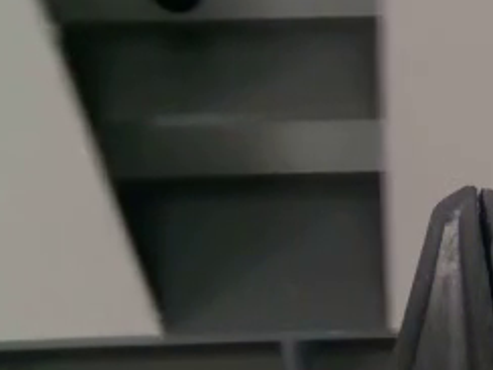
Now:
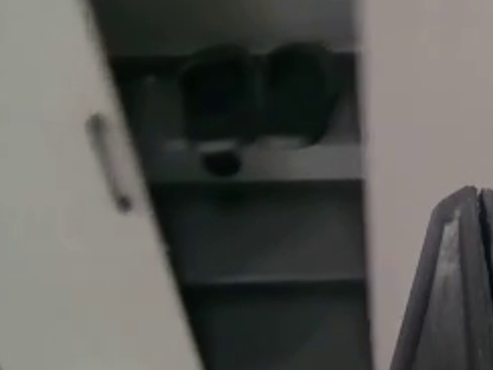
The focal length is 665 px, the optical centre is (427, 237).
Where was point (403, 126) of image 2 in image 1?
out of view
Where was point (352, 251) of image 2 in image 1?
[350, 88]
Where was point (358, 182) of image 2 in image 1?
[359, 18]
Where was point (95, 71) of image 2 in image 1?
out of view
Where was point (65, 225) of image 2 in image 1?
out of view
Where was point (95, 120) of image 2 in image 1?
out of view
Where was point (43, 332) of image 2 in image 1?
out of view
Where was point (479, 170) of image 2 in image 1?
out of view
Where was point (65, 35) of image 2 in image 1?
out of view
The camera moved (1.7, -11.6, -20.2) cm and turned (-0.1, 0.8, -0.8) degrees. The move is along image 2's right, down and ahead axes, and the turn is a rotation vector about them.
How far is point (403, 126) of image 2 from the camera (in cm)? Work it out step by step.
Match in image 1: out of view, so can't triangulate
Depth by eye ≈ 44.8 cm
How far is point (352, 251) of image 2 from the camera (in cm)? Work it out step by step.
Match in image 1: (350, 88)
Lens distortion: small
Corrected for the turn = (350, 88) rotated by (0.1, -0.8, 0.8) degrees = (343, 85)
Shift in y = 85 - 251 = -166 px
Pixels from centre = 85 - 237 = -152 px
Depth = (focal length * move down - pixels from centre * move ahead) / shift = (665 * (-11.6) - (-152) * (-20.2)) / (-166) = (-7714 - 3070.4) / (-166) = -10784.4 / (-166) = 65.0 cm
